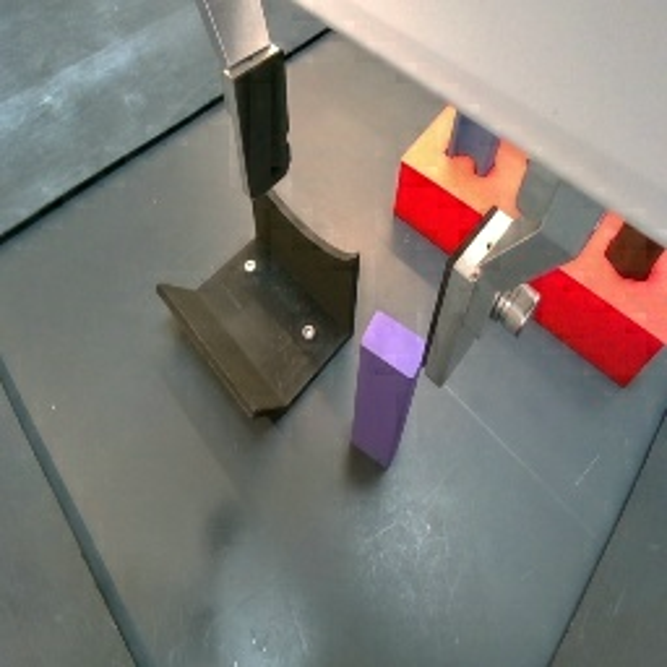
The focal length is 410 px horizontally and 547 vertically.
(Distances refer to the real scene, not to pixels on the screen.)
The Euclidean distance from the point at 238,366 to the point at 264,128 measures seven inches.
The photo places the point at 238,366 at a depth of twelve inches.
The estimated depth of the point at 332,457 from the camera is twelve inches.
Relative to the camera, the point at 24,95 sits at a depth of fifteen inches.
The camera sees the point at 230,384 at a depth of eleven inches.
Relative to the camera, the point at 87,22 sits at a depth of sixteen inches.
